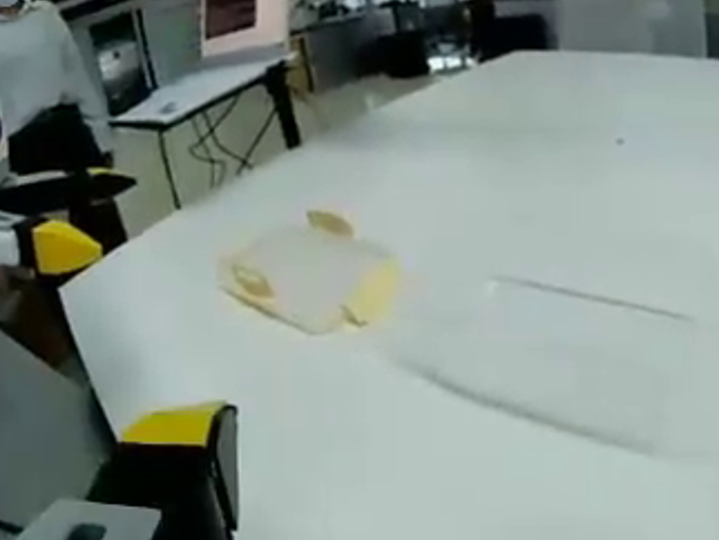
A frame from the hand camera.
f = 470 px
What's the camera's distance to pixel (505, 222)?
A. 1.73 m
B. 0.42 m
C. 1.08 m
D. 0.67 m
B.
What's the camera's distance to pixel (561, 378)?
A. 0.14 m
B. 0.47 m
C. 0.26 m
C.
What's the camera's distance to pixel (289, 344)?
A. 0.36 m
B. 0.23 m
A.
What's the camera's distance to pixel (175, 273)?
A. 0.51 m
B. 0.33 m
A.
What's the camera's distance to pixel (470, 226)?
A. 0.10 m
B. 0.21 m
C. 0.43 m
C.
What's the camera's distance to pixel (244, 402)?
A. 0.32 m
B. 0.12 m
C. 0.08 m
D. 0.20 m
A.
